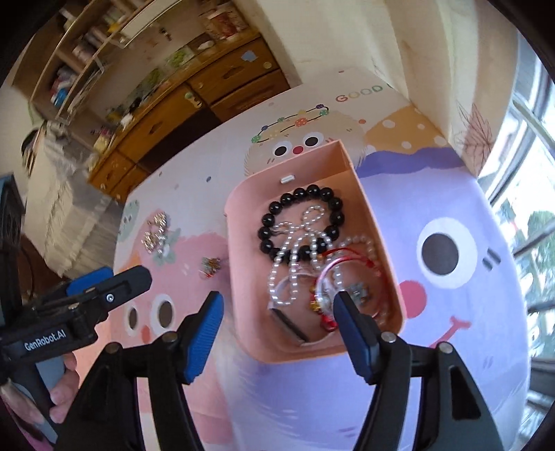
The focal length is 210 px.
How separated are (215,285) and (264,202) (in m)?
0.116

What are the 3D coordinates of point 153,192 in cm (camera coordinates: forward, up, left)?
(40.7, 10.3, 27.8)

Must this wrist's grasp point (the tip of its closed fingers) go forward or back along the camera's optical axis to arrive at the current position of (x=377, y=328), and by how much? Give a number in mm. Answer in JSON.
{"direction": "back", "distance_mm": 50}

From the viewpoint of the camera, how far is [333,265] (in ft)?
0.564

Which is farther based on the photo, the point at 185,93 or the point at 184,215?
the point at 185,93

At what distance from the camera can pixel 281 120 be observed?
304mm

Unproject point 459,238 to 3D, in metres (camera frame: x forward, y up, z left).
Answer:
(0.145, 0.000, -0.170)

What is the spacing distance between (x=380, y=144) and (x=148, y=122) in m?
0.934

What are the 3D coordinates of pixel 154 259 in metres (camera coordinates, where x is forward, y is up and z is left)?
(0.320, -0.035, 0.213)

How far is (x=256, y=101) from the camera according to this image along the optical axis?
2.489 ft

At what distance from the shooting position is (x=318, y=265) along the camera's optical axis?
0.186 metres

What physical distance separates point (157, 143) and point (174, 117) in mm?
165

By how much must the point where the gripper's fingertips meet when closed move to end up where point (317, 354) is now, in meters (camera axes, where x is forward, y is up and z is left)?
(0.007, -0.048, -0.027)

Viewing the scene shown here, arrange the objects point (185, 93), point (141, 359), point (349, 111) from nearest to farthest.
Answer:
point (141, 359), point (349, 111), point (185, 93)

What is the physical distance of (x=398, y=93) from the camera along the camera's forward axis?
0.747 ft

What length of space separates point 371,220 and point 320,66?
35.5 cm

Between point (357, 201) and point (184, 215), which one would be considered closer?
point (357, 201)

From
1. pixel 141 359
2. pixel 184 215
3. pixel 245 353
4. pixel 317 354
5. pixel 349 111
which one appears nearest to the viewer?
pixel 141 359

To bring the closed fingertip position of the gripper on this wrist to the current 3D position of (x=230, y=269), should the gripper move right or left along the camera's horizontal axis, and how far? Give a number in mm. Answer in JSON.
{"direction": "left", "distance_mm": 43}

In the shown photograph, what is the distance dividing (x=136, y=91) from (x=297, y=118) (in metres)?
1.360

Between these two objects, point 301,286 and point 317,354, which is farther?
point 301,286

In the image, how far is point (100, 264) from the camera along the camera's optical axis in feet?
4.346

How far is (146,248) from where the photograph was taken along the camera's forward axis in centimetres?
34.5

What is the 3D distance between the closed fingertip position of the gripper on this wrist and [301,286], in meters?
0.069

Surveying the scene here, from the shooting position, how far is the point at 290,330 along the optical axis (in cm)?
16.7

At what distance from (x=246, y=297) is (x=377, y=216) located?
0.147 meters

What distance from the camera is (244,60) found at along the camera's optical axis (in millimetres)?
576
